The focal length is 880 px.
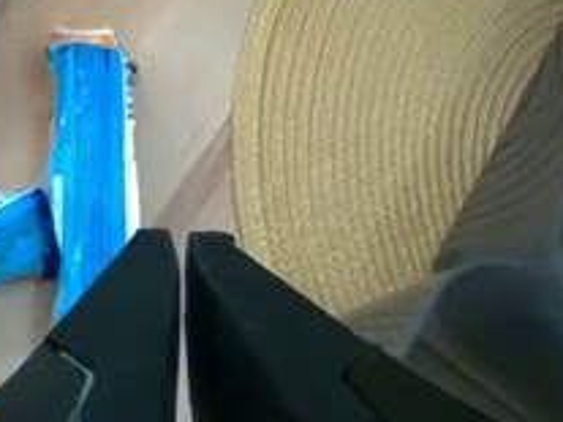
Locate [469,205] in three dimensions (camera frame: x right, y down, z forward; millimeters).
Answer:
(70, -3, 367)

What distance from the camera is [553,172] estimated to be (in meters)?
0.315

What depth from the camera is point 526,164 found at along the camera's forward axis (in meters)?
0.341

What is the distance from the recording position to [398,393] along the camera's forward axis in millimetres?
71

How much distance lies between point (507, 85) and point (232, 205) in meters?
0.138

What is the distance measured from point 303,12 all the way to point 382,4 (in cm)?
3.7

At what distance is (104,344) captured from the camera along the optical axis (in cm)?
7.4

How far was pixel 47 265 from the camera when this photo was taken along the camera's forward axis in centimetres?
29.1

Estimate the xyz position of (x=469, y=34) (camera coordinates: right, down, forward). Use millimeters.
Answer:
(78, -76, 394)

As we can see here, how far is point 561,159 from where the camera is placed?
31.7cm

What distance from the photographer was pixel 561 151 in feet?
1.058

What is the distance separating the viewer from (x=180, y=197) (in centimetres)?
32.7

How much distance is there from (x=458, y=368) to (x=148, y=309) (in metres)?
0.275

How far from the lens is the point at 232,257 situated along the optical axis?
99 millimetres

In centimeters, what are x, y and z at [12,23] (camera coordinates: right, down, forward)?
(-10.0, -7.0, 31.4)

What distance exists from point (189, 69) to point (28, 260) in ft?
0.333
